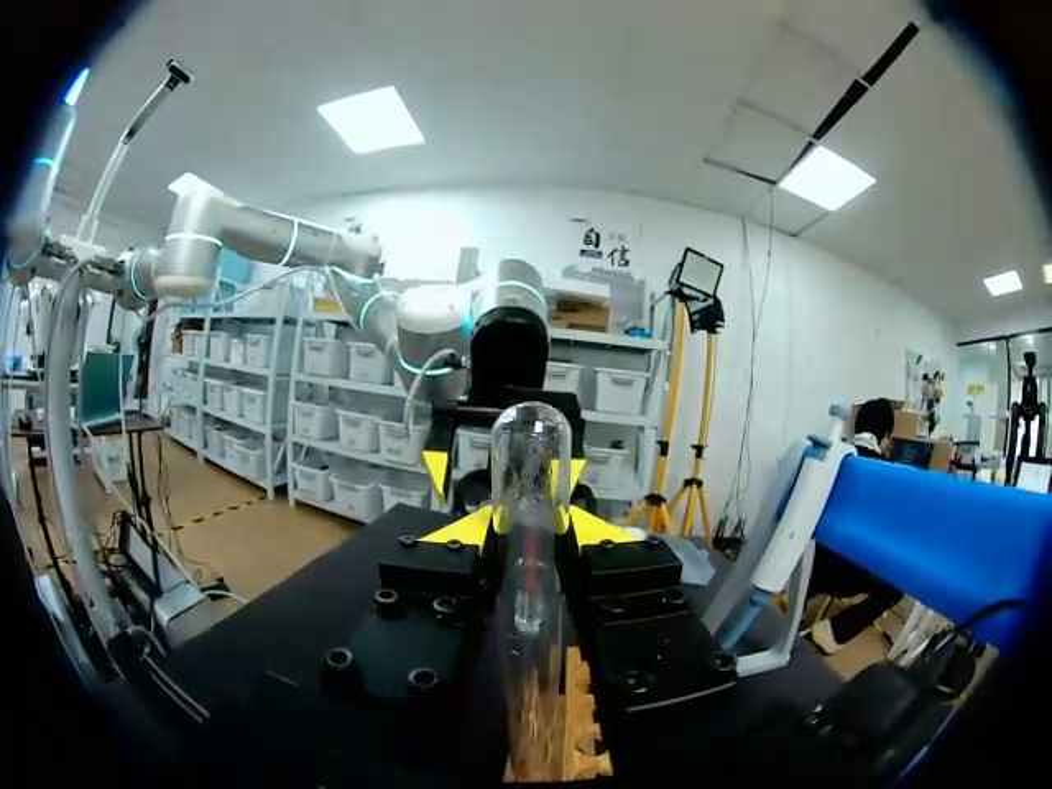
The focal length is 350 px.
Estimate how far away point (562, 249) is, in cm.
235.3
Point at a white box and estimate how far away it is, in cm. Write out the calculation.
Position in the image: (618, 387)
Opposite edges: (617, 411), (621, 370)
Apparent size = sqrt((621 - 617)^2 + (411 - 370)^2) = 41 px
True size ≈ 21.9 cm
Depth = focal length * true size / apparent size = 350 * 21.9 / 41 = 187.0 cm
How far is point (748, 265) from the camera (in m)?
2.234
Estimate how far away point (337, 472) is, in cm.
196.8
